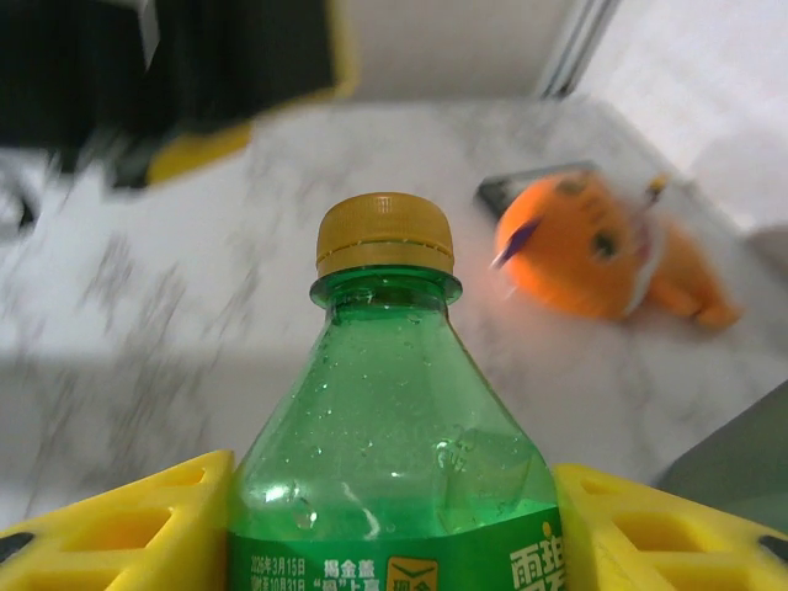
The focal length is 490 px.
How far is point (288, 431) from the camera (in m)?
0.080
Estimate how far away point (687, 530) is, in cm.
7.0
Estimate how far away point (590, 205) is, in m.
0.344
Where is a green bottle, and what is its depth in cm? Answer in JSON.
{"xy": [389, 477], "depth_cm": 7.0}
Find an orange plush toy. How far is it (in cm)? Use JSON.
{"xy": [592, 253], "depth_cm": 32.9}
